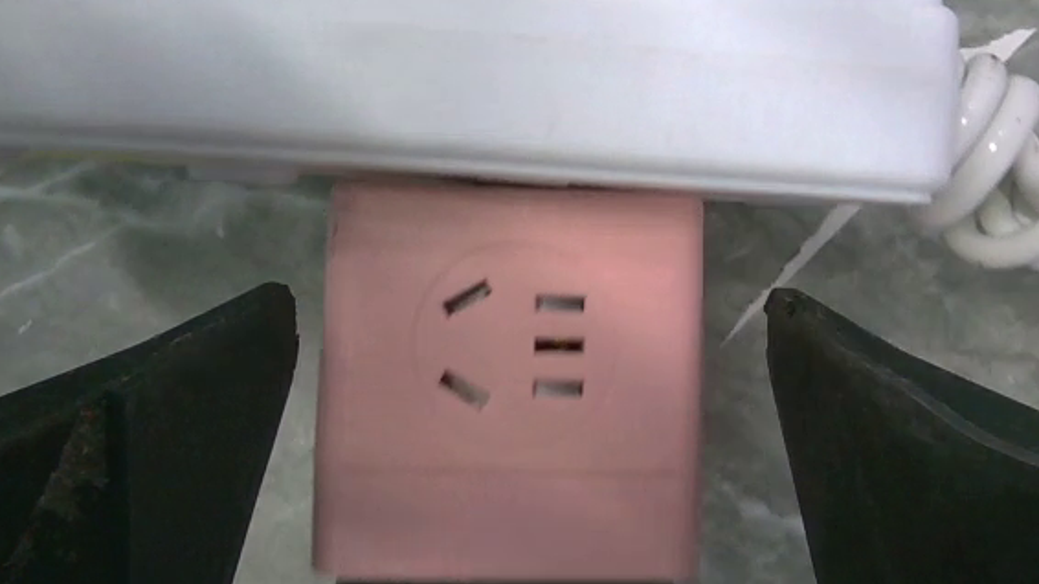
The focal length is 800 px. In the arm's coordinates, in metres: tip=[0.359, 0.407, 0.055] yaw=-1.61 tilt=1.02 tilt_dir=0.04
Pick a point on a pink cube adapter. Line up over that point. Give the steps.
Pink cube adapter: pixel (507, 419)
Where the gripper would land: (527, 305)
Gap right in the image ≈ 0.003 m
Gap up in the image ≈ -0.017 m
Image right, in the arm's axes = (cos(yaw), sin(yaw)) = (cos(-1.61), sin(-1.61)) = (-0.039, -0.999)
Image up, in the arm's axes = (-sin(yaw), cos(yaw)) = (0.999, -0.039)
Move = gap right * image right + gap up * image up = 0.003 * (-0.039, -0.999) + (-0.017) * (0.999, -0.039) = (-0.017, -0.002) m
Target = tip + move = (0.359, 0.407) + (-0.017, -0.002) = (0.342, 0.405) m
Distance to move = sqrt((-0.017)^2 + (-0.002)^2) = 0.017 m
Already lined up (within 0.02 m)? 0.017 < 0.02, so yes
